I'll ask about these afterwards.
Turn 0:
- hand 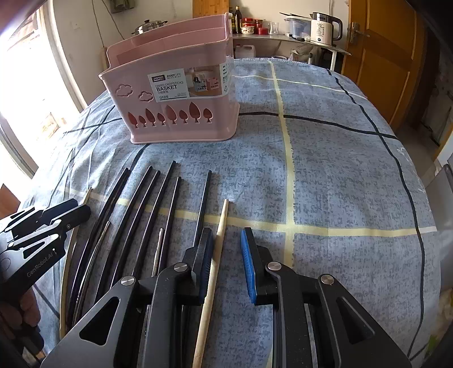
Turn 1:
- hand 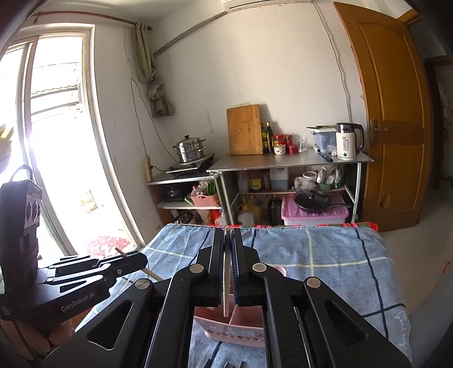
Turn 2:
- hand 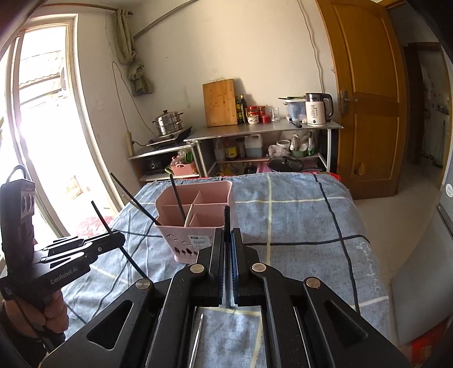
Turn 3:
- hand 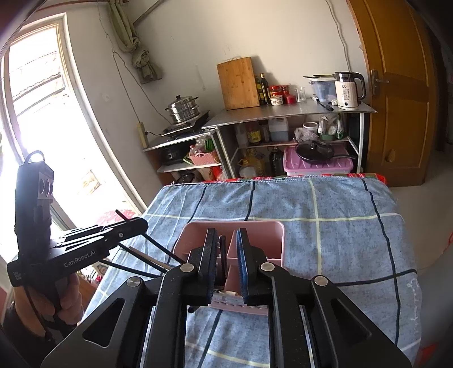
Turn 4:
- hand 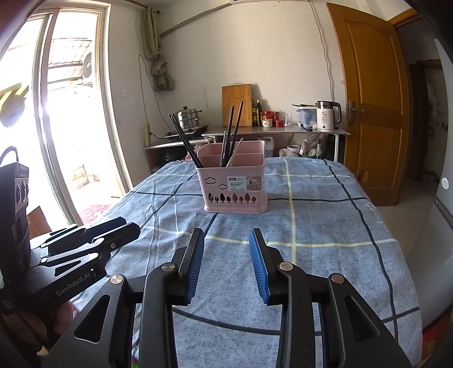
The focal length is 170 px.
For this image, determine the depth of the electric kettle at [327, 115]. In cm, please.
104.9 cm
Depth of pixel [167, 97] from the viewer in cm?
176.7 cm
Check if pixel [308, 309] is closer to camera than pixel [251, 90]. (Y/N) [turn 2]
Y
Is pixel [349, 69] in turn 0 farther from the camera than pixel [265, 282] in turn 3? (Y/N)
Y
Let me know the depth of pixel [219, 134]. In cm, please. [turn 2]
127.3 cm
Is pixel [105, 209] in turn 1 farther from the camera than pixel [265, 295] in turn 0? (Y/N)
Y
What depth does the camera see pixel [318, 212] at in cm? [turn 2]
39.3 cm
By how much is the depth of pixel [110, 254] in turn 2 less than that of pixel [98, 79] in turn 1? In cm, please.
52.1 cm
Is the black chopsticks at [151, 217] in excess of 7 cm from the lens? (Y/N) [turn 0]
Y
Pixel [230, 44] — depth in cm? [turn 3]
108.3 cm
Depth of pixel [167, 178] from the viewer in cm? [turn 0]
16.3 cm
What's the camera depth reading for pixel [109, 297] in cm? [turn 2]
27.2 cm
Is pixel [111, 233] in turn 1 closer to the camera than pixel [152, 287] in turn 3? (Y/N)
N
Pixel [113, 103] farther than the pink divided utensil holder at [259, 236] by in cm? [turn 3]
85.4 cm
